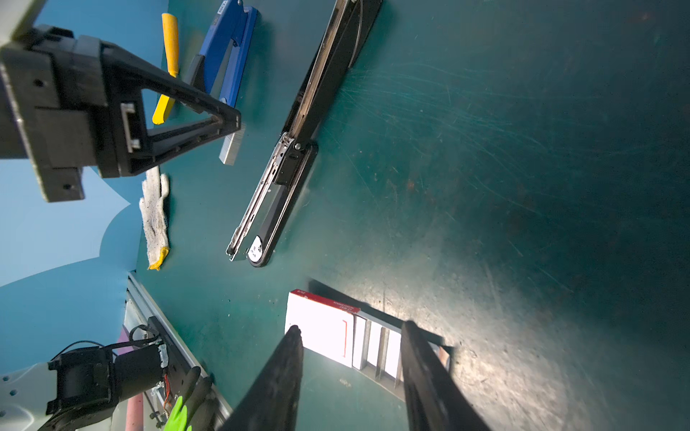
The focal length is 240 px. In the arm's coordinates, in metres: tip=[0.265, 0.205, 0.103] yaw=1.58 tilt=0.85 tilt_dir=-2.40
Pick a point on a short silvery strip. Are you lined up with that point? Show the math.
Short silvery strip: pixel (230, 148)
Going straight down, the gripper lands at: (425, 289)
Gap right in the picture ≈ -0.138 m
Gap up in the picture ≈ 0.103 m
Picture right, in the arm's axes = (cos(yaw), sin(yaw)) = (cos(1.58), sin(1.58)) = (-0.009, 1.000)
Picture up, in the arm's axes = (-sin(yaw), cos(yaw)) = (-1.000, -0.009)
Move = gap right · picture right + gap up · picture up = -0.138 · (-0.009, 1.000) + 0.103 · (-1.000, -0.009) = (-0.102, -0.139) m
Goal = tip + move = (0.265, 0.205) + (-0.102, -0.139) = (0.163, 0.066) m
Distance to move = √((-0.102)² + (-0.139)²) = 0.172 m
Lined up (within 0.02 m)? 0.172 ≥ 0.02, so no
